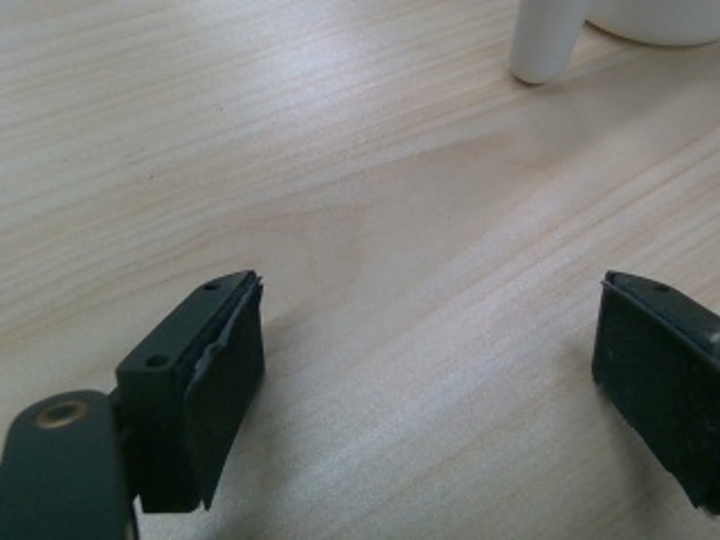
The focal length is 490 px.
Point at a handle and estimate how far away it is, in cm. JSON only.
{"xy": [536, 57], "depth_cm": 14.1}
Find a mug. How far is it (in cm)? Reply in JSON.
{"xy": [676, 23], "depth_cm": 15.0}
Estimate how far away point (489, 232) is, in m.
0.12
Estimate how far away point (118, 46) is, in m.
0.16
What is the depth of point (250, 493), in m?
0.09
